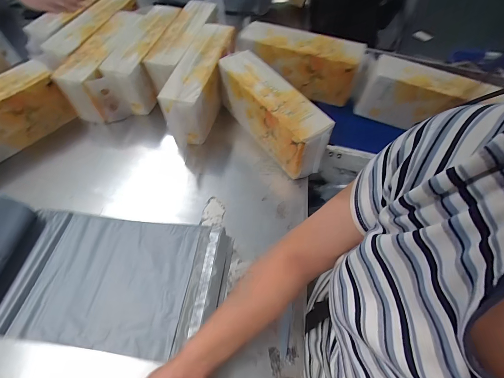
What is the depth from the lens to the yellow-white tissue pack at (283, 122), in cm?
64.0
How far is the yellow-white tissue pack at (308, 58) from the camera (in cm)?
71.4
